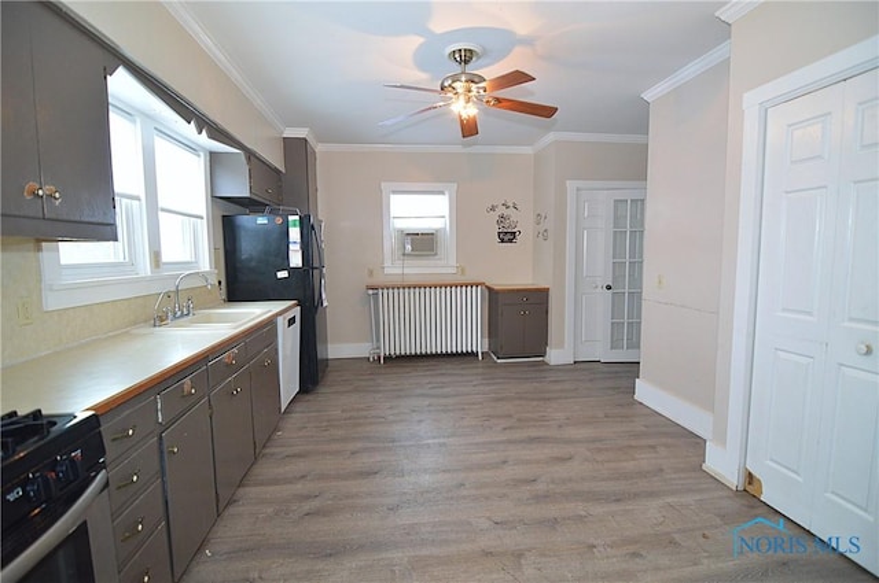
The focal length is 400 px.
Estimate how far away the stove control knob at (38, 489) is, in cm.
91.3
